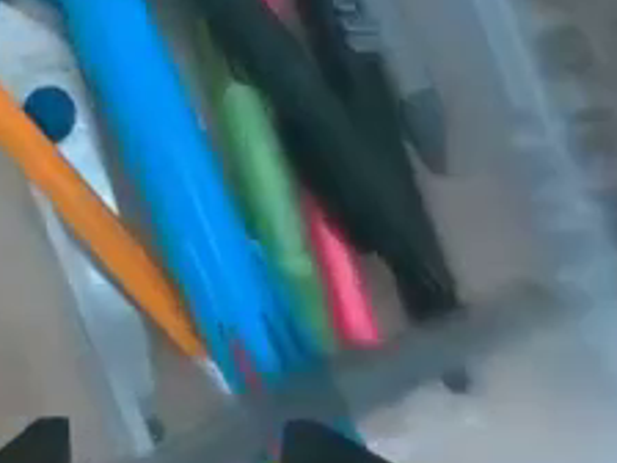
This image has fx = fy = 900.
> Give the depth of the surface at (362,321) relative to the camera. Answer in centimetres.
around 15.6cm
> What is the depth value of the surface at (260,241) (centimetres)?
around 15.1cm
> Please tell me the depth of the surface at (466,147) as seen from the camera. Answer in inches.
around 6.5in
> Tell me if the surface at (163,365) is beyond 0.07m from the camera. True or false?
true
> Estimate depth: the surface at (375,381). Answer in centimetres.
around 15.2cm
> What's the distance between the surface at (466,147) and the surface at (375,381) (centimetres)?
around 4.3cm
